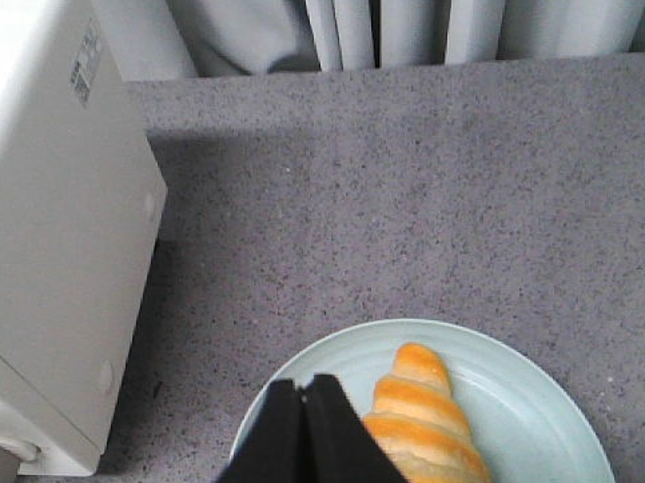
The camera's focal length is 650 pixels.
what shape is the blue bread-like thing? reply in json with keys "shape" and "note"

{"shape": "ridged and tapered, like a croissant", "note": "it's orange, not blue"}

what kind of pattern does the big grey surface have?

fine speckles

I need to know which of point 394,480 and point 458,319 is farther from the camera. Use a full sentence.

In this photo, of point 394,480 and point 458,319, the more distant one is point 458,319.

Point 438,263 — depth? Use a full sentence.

The distance from the camera to point 438,263 comes out to 44.6 cm.

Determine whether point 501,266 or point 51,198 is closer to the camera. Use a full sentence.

Measured from the camera, the closer of point 501,266 and point 51,198 is point 51,198.

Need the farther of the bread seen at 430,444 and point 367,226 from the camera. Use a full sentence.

Ranking the bread seen at 430,444 and point 367,226 by depth, the farther comes out as point 367,226.

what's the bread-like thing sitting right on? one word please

plate

